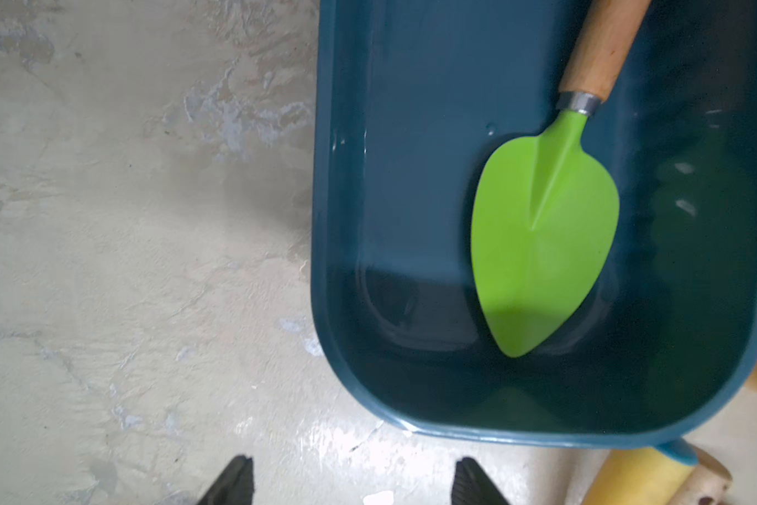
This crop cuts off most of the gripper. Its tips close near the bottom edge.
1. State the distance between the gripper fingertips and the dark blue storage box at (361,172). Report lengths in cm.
Estimated at 13.3 cm.
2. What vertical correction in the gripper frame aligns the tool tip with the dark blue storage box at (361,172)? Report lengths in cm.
It's 4.2 cm up in the gripper's frame.
